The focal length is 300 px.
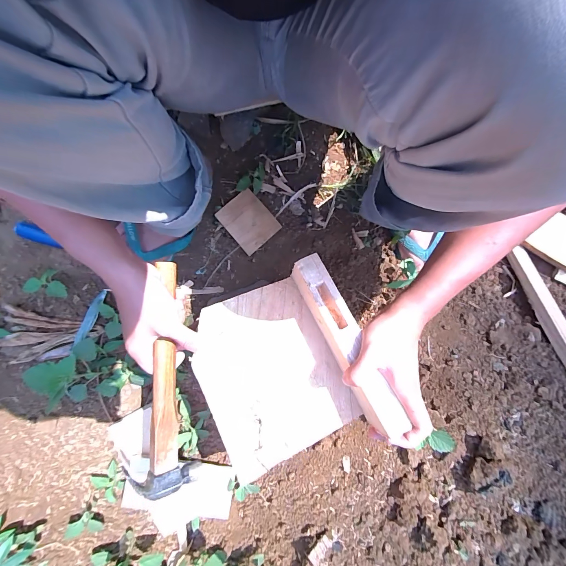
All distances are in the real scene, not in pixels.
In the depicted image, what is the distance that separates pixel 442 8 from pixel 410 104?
3.7cm

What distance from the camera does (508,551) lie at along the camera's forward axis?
0.411m

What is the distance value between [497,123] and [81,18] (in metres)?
0.193

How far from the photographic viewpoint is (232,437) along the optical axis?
36.1 centimetres

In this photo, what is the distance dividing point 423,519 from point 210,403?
0.332 metres

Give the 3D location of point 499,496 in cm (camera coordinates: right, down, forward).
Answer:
(29.7, 29.3, 41.0)

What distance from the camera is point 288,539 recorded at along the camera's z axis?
0.442m

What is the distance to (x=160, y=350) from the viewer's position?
1.196 feet

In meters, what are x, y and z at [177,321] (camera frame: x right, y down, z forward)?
(-0.127, 0.047, 0.360)

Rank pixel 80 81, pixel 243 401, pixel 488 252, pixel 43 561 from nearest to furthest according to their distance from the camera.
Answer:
pixel 80 81, pixel 488 252, pixel 243 401, pixel 43 561

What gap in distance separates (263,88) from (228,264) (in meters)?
0.271

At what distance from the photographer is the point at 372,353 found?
316 mm

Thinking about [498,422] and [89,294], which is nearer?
[498,422]

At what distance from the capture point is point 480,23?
11.3 cm

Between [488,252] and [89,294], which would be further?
[89,294]

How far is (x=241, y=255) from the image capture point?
54.0 cm

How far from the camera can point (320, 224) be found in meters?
0.545

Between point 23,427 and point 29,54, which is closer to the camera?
point 29,54

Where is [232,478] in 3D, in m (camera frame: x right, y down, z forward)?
(-0.078, 0.301, 0.461)

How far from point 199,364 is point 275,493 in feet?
0.807

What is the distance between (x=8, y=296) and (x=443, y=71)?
59.1 centimetres

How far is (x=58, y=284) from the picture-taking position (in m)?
0.445

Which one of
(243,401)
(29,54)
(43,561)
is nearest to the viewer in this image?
(29,54)
